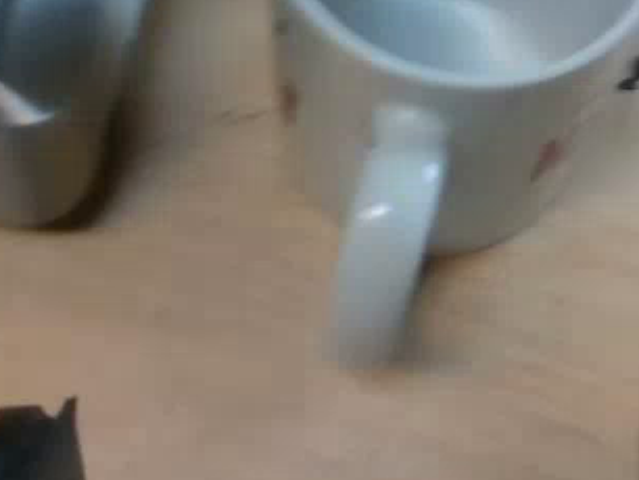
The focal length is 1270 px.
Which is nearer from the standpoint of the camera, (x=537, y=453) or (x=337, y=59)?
(x=337, y=59)

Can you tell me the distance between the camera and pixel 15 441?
0.110 metres

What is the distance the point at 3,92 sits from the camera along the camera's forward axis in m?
0.280

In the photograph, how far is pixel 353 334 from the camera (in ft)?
0.858

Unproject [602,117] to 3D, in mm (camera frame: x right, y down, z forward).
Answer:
(77, -33, 345)

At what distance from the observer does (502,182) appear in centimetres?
28.5

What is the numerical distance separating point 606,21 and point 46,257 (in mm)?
150

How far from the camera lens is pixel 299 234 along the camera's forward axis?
0.329 metres

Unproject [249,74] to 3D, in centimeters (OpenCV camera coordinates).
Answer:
(-1.9, -4.5, 34.6)

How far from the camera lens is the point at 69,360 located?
0.315 metres

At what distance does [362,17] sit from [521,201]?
0.231 ft

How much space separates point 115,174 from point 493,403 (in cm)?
11.3

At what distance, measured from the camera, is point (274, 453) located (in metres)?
0.309

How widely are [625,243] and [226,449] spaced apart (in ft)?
0.378

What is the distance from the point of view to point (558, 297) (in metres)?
0.325

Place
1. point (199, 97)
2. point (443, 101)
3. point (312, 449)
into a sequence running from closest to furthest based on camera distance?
1. point (443, 101)
2. point (312, 449)
3. point (199, 97)

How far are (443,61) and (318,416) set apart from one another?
0.102 m

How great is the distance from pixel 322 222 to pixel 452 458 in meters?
0.068

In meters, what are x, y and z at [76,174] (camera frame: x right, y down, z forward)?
(-0.058, -0.016, 0.304)

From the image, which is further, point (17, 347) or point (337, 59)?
point (17, 347)

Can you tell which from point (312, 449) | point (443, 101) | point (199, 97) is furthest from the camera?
point (199, 97)

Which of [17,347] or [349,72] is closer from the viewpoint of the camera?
[349,72]

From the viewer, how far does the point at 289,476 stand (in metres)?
0.307
